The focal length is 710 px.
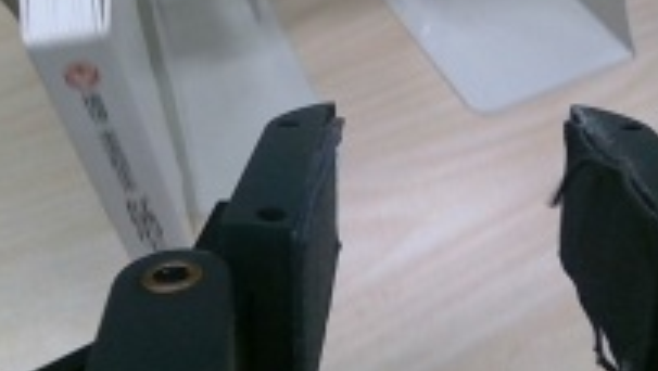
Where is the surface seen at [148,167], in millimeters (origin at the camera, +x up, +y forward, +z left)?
(5, 171, 42)

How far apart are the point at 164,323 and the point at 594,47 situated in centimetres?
28.7

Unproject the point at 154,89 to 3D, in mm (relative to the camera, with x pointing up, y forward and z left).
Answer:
(27, 202, 48)

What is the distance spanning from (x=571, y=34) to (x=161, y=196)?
216mm

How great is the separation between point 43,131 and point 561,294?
21.0cm

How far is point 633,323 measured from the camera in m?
0.082

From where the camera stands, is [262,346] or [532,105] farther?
[532,105]

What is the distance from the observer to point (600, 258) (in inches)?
3.59

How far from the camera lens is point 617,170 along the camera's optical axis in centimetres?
8.6

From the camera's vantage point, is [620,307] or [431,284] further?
[431,284]

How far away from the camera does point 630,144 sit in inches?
3.56

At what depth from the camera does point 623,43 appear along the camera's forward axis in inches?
12.13

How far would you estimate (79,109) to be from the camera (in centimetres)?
15.2

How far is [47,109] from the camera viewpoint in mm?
301

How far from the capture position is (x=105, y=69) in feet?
0.478

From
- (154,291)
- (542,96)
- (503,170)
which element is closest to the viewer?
(154,291)

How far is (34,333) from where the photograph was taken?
0.243 meters

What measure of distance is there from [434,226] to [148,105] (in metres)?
0.123

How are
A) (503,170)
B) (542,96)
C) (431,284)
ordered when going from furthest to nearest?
(542,96) → (503,170) → (431,284)

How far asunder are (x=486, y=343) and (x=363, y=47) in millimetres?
146

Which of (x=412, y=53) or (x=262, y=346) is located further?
(x=412, y=53)

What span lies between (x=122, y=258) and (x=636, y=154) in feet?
0.674

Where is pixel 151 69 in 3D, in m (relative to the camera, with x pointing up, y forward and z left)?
(0.032, 0.199, 0.049)
